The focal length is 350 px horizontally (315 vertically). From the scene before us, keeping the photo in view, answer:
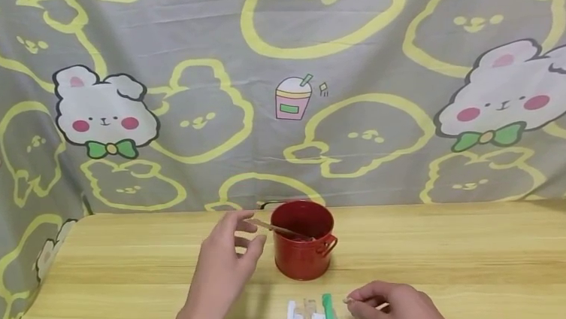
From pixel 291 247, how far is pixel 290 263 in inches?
1.67

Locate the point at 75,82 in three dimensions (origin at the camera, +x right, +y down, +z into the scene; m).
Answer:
(-0.322, -0.135, 0.515)

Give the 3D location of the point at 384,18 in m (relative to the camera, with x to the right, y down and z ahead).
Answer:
(0.124, -0.195, 0.485)

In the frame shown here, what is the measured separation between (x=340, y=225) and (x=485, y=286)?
228mm

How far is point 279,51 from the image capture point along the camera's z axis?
20.32 inches

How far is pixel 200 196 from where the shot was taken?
2.242 ft

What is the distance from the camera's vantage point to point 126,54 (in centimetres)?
47.9

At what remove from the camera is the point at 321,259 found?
56.1 centimetres

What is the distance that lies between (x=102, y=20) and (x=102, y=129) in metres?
0.203

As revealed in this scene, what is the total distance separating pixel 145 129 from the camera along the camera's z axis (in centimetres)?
56.6

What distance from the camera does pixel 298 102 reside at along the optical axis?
0.562 m

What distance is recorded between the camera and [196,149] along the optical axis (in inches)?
23.78

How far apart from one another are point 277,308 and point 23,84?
1.883ft

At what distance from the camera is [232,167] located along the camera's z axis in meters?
0.647

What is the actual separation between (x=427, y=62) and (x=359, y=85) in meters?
0.092

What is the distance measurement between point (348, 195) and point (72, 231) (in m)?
0.562

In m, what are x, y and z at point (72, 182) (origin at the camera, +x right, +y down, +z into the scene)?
(-0.432, 0.052, 0.670)

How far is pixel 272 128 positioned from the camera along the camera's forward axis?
1.956ft
